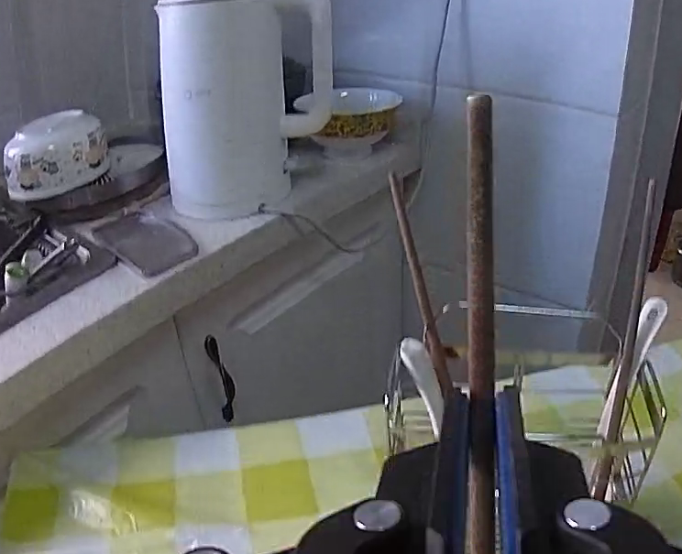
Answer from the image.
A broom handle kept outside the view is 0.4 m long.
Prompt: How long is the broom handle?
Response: 0.4 m

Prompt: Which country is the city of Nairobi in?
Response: Nairobi is in Kenya.

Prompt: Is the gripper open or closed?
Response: The gripper is closed around a thin brown stick.

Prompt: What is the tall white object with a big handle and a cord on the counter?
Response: An electric kettle

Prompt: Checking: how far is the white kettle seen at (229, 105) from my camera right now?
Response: Measured from the camera, the white kettle seen at (229, 105) is 23 in away.

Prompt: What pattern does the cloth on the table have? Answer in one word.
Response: Checked

